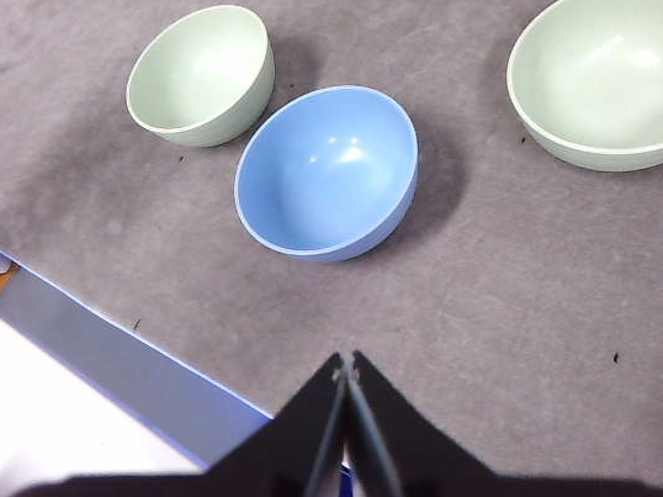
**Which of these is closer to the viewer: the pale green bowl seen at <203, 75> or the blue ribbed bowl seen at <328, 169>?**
The blue ribbed bowl is nearer the lens.

